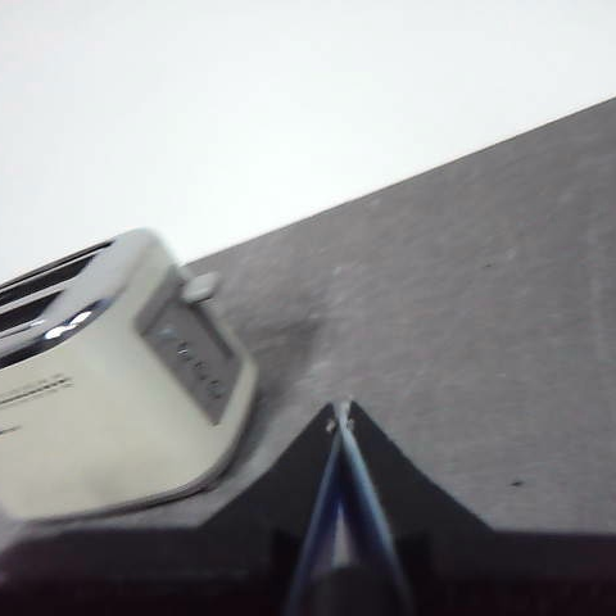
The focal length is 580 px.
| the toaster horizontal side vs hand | left |
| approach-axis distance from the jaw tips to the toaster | 239 mm |
